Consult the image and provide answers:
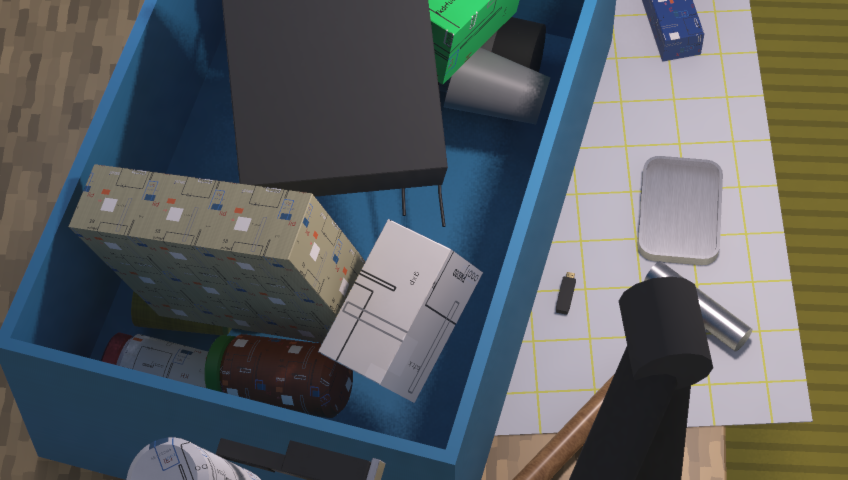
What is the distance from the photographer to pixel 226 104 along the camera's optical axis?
214.5 centimetres

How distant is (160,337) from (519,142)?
409mm

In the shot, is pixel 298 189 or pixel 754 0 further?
pixel 754 0

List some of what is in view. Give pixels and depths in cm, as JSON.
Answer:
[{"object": "cup", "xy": [497, 88], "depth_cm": 201.9}]

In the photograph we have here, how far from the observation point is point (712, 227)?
2064 mm

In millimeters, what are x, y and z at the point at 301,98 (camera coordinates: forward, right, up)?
(1858, -108, 124)

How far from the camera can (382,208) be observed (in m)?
2.080

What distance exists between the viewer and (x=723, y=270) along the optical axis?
80.43 inches

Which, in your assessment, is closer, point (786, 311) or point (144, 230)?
point (144, 230)

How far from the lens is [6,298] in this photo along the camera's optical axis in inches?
80.30

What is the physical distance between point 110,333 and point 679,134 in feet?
1.963

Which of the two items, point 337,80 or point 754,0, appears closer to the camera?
point 337,80

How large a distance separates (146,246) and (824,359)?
1.490 metres

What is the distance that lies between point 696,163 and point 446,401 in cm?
35.8

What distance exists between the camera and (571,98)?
1.919 m

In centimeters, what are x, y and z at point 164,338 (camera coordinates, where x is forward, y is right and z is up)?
(201.0, -24.7, -9.4)

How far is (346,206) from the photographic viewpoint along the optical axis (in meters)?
2.082

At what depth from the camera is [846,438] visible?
2.970m
